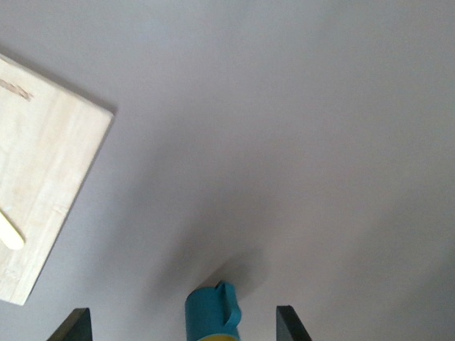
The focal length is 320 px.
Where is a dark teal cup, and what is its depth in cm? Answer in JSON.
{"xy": [213, 313], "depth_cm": 45.5}
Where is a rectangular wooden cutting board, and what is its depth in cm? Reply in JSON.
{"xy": [27, 137], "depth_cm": 35.1}
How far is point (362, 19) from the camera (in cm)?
34.9
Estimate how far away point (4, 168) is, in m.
0.363
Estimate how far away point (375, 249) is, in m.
0.508
